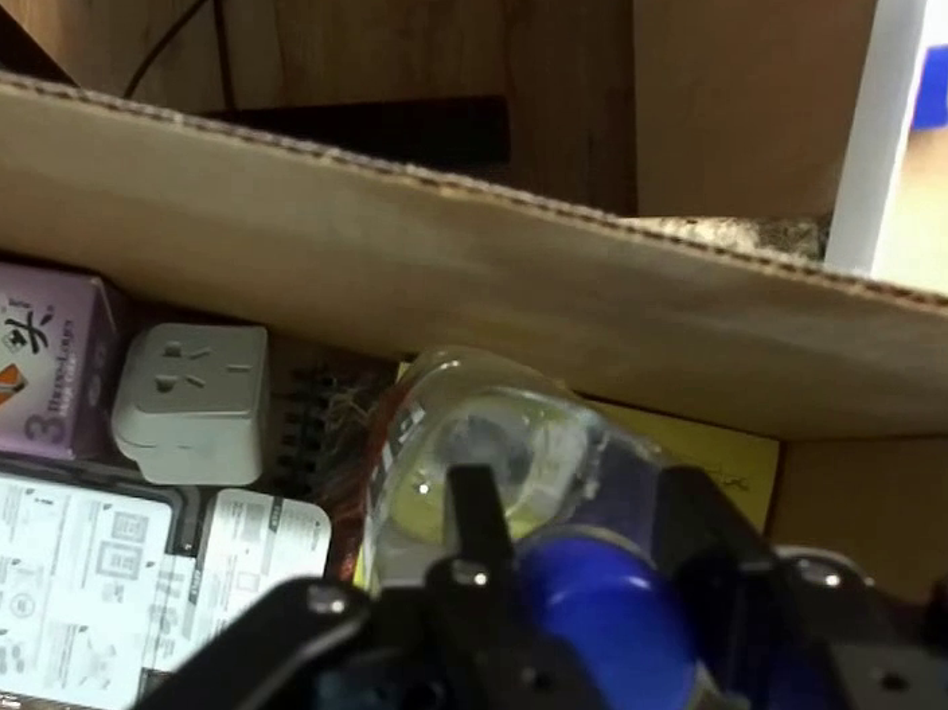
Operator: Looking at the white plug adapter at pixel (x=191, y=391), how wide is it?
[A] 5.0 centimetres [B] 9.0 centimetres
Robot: A
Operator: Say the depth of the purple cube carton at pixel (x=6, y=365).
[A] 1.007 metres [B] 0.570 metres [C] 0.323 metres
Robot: C
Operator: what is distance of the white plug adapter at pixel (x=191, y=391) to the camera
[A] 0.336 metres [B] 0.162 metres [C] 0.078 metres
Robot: A
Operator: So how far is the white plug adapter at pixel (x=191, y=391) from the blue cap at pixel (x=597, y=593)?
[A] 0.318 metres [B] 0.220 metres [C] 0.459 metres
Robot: B
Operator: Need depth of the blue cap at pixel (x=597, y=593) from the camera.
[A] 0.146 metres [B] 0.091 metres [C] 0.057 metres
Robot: A
